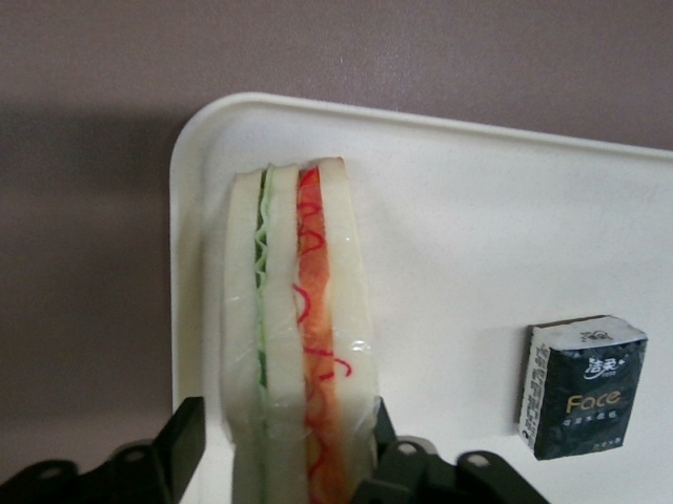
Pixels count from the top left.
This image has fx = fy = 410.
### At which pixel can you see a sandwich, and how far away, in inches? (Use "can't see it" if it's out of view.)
[282, 336], 5 inches

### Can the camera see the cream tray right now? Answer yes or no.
Yes

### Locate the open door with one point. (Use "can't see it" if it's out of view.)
can't see it

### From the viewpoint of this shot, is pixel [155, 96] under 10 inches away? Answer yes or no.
Yes

